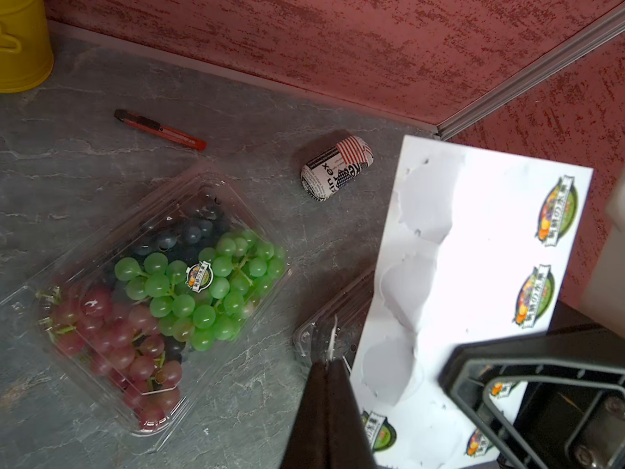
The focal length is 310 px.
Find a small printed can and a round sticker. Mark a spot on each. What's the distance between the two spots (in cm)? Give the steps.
Small printed can: at (336, 171), depth ~ 48.4 cm
Round sticker: at (197, 275), depth ~ 27.2 cm
Offset across the image ~ 16.3 cm
Depth offset = 48.4 - 27.2 = 21.2 cm
Distance = sqrt(offset across the image**2 + depth offset**2) = sqrt(16.3**2 + 21.2**2) = 26.7 cm
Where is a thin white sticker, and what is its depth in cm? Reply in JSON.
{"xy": [333, 342], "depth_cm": 33.7}
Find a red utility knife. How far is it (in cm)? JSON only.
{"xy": [160, 131], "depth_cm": 37.7}
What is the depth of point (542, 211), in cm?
9.8
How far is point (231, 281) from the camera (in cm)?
30.5
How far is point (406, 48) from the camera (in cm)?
52.9
